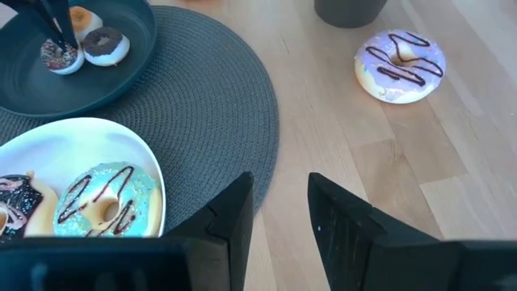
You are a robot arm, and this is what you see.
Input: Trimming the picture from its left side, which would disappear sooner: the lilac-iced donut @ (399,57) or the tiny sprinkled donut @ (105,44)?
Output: the tiny sprinkled donut
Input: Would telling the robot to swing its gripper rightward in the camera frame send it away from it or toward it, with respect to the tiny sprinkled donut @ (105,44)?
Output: away from it
